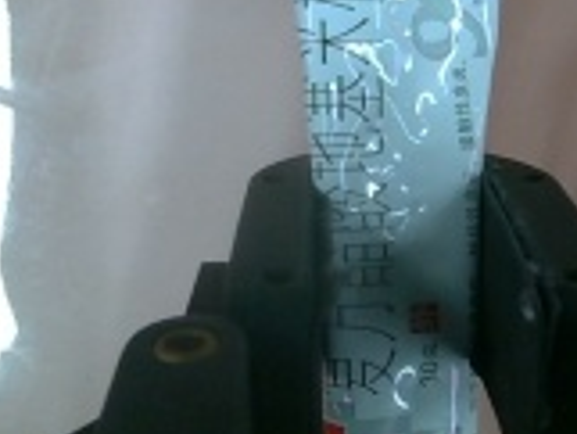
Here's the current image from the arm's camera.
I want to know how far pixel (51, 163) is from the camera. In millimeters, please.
194 mm
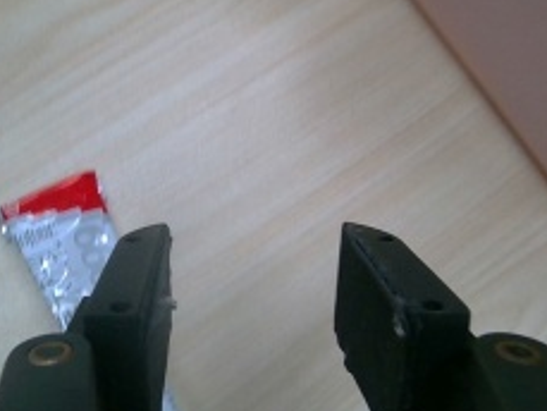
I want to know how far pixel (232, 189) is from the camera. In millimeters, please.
178 mm
